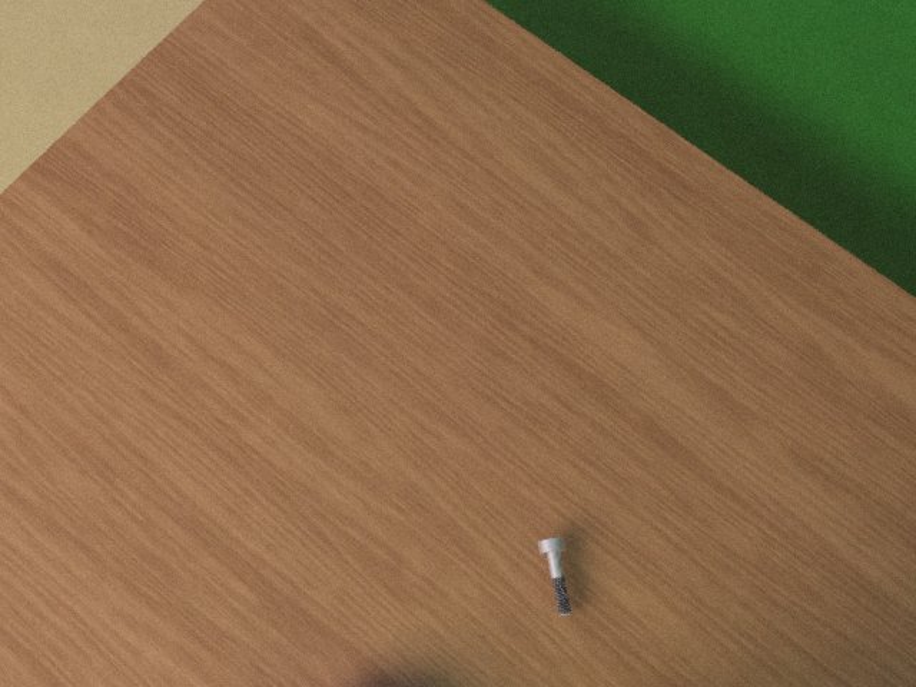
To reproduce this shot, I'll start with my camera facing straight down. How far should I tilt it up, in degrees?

19

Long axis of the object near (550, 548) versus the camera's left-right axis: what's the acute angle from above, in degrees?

80

